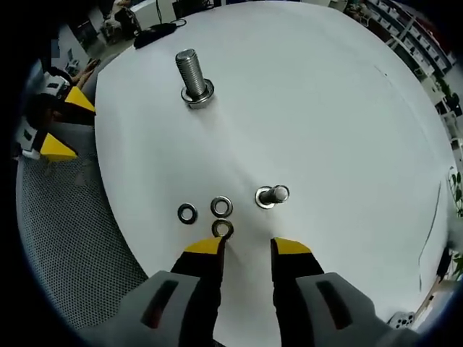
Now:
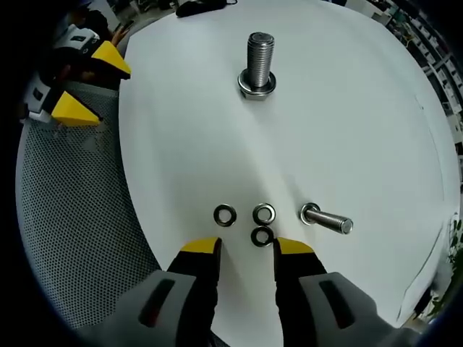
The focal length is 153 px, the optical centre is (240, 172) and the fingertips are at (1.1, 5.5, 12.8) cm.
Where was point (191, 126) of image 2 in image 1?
[151, 142]
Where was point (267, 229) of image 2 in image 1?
[226, 221]
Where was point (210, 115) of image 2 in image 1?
[165, 129]
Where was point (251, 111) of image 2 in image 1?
[198, 118]
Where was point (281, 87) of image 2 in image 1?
[225, 90]
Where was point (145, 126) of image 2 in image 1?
[117, 150]
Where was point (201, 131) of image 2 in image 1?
[159, 144]
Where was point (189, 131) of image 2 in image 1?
[150, 146]
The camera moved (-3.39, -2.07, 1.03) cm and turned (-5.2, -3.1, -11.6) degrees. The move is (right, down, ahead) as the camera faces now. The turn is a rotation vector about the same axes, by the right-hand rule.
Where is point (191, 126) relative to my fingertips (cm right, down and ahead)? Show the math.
In image 1: (151, 142)
Lens distortion: too large to triangulate
Depth ≈ 13.8 cm
Right of the camera ≈ -4.8 cm
Down from the camera ≈ -4.5 cm
Offset = (right, down, depth) - fingertips = (-4.8, -4.5, 13.8) - (1.1, 5.5, 12.8) = (-5.9, -10.0, 1.0) cm
Between the fingers? no
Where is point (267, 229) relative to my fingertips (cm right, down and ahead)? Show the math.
In image 1: (226, 221)
Lens distortion: too large to triangulate
Depth ≈ 12.3 cm
Right of the camera ≈ 2.3 cm
Down from the camera ≈ 4.9 cm
Offset = (right, down, depth) - fingertips = (2.3, 4.9, 12.3) - (1.1, 5.5, 12.8) = (1.2, -0.6, -0.5) cm
Between the fingers? yes
